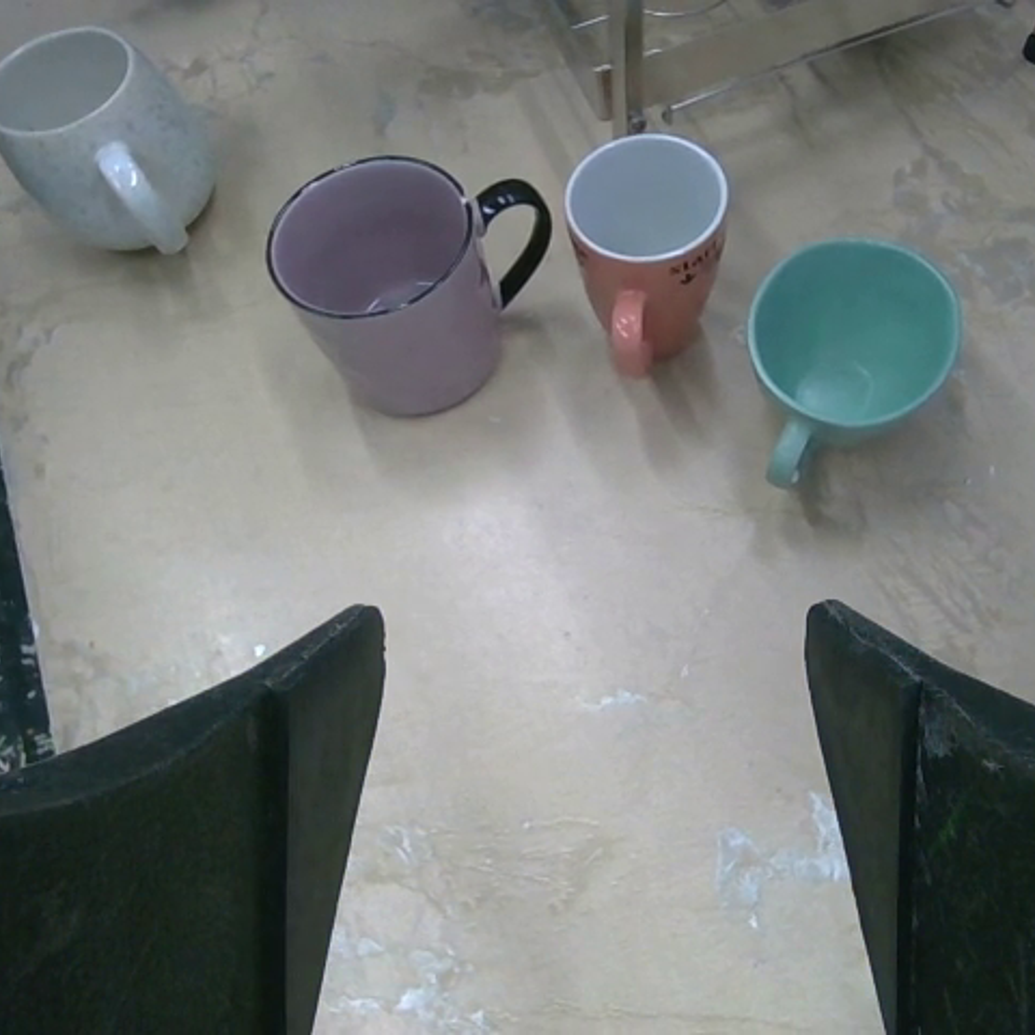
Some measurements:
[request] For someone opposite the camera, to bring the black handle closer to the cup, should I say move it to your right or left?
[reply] Left
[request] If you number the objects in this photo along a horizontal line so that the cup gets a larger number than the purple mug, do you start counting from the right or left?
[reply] Left
